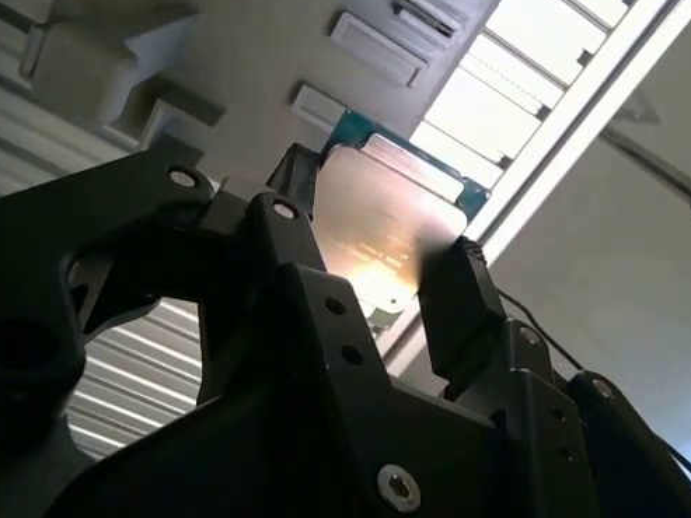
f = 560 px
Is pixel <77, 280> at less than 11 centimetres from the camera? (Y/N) Y
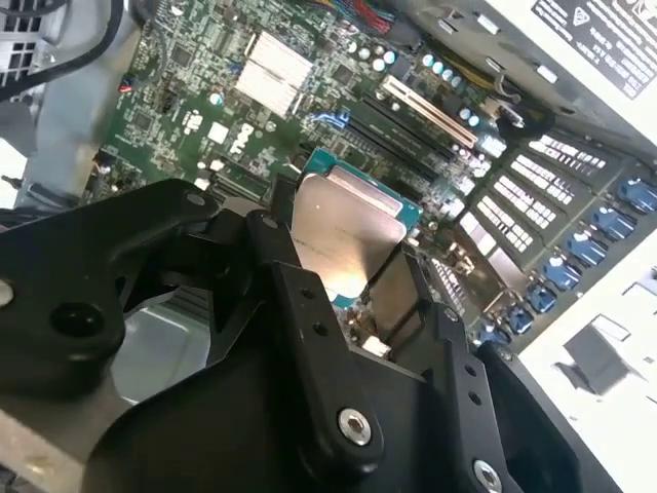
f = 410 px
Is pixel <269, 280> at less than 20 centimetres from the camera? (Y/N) Y
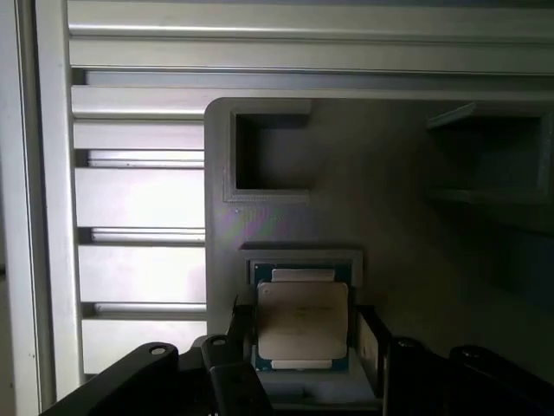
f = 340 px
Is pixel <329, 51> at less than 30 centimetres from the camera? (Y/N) Y
